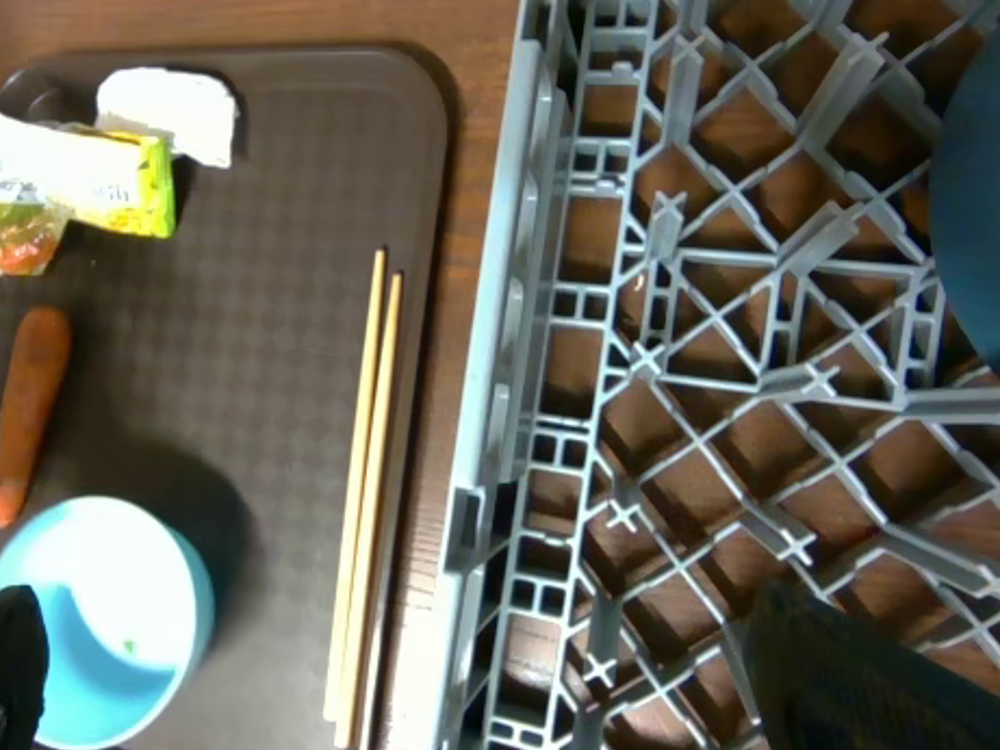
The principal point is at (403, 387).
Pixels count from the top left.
**Question:** Give the orange carrot's coordinates in the camera frame, in cm, with axes x right, y down, z forward.
**Answer:** (-20.5, -1.8, 39.7)

